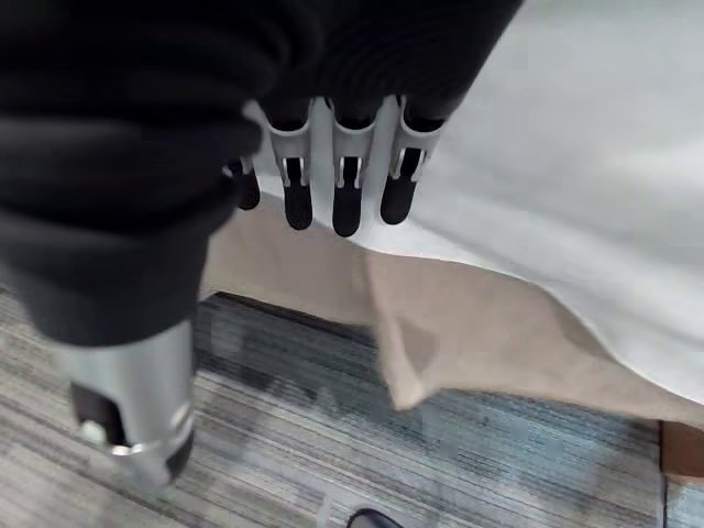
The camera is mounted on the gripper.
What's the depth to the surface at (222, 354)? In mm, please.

Roughly 585 mm from the viewpoint.

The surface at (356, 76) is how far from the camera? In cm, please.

About 8 cm.

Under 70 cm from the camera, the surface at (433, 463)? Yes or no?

yes

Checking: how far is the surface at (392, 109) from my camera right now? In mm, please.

Close to 125 mm.

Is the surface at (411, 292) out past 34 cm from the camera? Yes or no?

no

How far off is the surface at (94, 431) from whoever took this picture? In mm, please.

Estimated at 88 mm.

